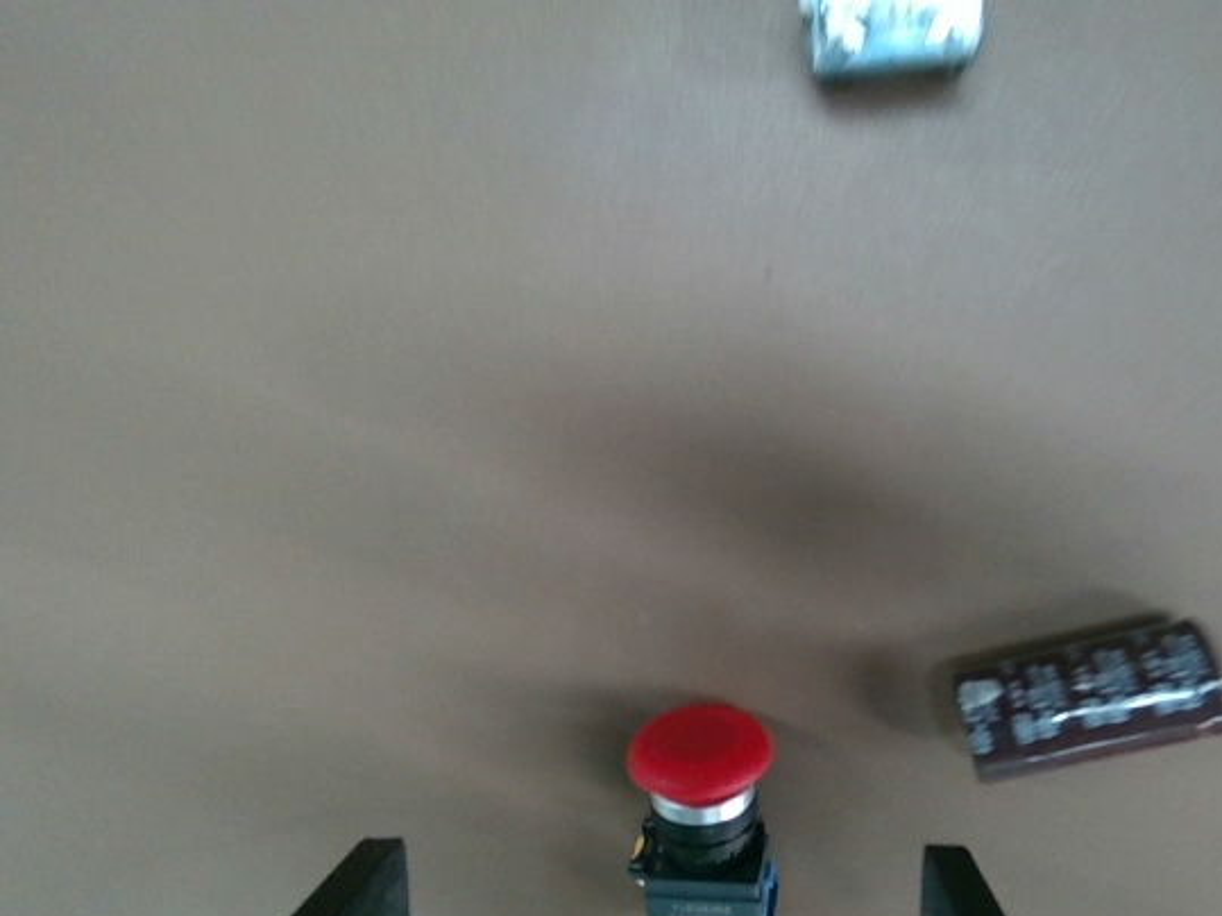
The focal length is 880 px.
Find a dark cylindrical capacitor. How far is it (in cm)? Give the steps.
Position in the image: (1093, 692)
Endpoints: (959, 720), (1221, 665)
Size in pixels = sqrt((1221 - 959)**2 + (720 - 665)**2) = 268 px
Actual size ~ 6.2 cm
Depth = focal length * actual size / size in pixels = 880 * 6.2 / 268 = 20.4 cm
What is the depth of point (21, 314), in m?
0.240
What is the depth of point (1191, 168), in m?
0.196
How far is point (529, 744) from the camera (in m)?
0.263
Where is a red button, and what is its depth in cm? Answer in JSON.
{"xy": [701, 783], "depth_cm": 22.3}
